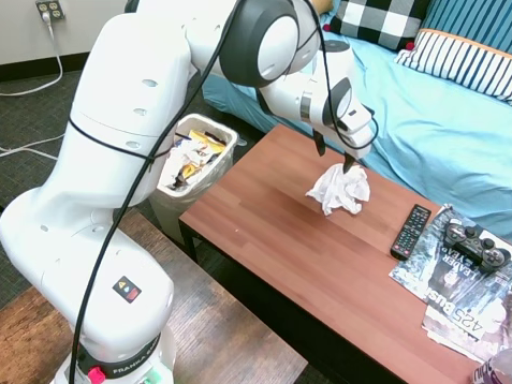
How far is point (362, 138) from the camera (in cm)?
90.9
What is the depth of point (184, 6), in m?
0.456
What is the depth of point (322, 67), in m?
0.817
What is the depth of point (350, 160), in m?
1.001
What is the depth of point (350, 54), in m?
0.834
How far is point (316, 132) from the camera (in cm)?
105.7
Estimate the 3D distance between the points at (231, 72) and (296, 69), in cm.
21.2
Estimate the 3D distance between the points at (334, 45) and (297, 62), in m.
0.252
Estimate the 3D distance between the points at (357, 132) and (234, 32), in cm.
55.2
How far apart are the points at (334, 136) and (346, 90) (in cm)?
19.1
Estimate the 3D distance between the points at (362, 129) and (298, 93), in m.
0.190
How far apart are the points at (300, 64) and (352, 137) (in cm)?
33.4
